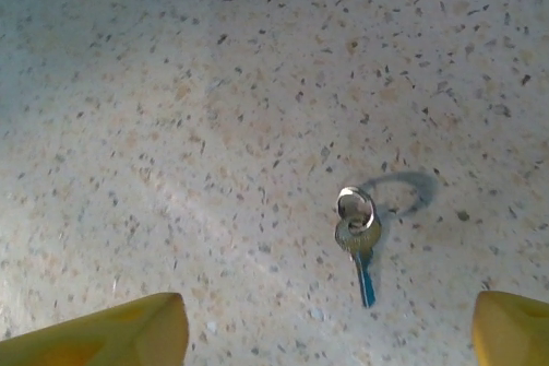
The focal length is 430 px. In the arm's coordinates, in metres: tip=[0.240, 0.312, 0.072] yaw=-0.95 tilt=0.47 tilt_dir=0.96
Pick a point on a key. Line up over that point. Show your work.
Key: at (356, 238)
Going straight down, the gripper lands at: (354, 252)
Offset right in the image ≈ 0.000 m
Offset up in the image ≈ 0.005 m
Image right, in the arm's axes = (cos(yaw), sin(yaw)) = (cos(-0.95), sin(-0.95)) = (0.582, -0.813)
Image up, in the arm's axes = (-sin(yaw), cos(yaw)) = (0.813, 0.582)
Move = offset right × image right + offset up × image up = 0.000 × (0.582, -0.813) + 0.005 × (0.813, 0.582) = (0.004, 0.003) m
Target = tip + move = (0.240, 0.312) + (0.004, 0.003) = (0.244, 0.315) m
Distance to move = √(0.004² + 0.003²) = 0.005 m
Lined up before the move (within 0.02 m)? 0.005 < 0.02, so yes
